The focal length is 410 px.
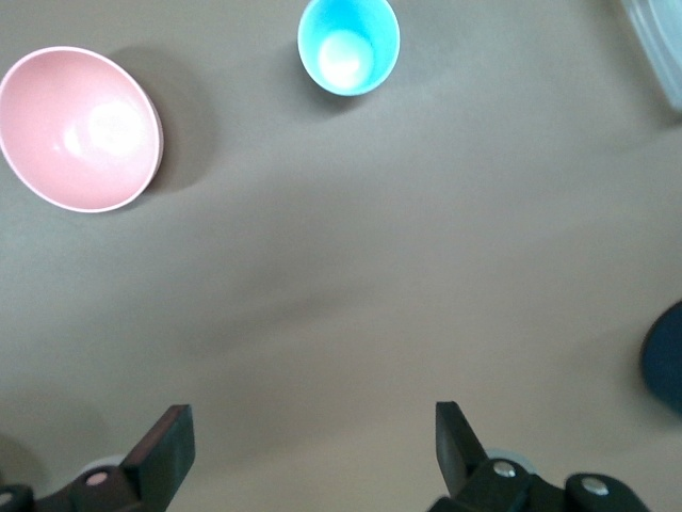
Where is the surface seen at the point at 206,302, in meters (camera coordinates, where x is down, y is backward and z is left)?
(0.049, -0.449, 0.150)

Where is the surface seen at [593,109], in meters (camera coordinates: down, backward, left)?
(-0.147, -0.404, -0.247)

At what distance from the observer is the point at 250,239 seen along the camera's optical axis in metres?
0.431

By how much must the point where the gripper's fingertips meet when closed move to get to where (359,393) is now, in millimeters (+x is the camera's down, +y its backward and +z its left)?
(100, -321, -30)

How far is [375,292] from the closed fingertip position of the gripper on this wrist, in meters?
0.291

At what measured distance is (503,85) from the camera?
39.6 cm

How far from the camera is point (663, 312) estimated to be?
0.467 meters

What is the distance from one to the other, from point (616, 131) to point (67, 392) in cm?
66.2

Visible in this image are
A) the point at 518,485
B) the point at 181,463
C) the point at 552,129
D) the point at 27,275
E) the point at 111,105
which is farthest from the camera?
the point at 27,275

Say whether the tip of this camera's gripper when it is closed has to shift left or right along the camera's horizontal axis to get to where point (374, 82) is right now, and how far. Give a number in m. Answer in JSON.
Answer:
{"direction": "right", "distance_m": 0.035}

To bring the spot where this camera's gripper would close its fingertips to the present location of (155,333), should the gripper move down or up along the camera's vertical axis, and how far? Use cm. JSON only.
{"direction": "down", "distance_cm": 2.5}

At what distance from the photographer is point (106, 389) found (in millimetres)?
476

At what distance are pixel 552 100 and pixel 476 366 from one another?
0.970ft

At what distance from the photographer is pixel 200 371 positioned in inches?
18.59

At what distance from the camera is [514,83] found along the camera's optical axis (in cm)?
39.6

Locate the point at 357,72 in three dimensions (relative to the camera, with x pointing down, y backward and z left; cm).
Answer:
(-17.3, -38.3, -1.3)

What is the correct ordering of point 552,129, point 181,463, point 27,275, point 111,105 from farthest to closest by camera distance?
point 27,275 > point 552,129 > point 111,105 > point 181,463

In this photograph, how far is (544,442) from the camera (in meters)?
0.513

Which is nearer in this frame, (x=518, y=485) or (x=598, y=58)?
(x=518, y=485)

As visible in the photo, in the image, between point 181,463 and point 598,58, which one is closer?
point 181,463

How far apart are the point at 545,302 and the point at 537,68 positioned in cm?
24.4

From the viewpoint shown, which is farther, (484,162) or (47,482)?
(47,482)

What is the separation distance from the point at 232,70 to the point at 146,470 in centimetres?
36.3

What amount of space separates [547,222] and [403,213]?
6.07 inches

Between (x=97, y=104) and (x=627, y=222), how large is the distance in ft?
1.785

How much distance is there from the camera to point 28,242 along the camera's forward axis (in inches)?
16.76

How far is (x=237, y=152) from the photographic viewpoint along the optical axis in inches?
16.00
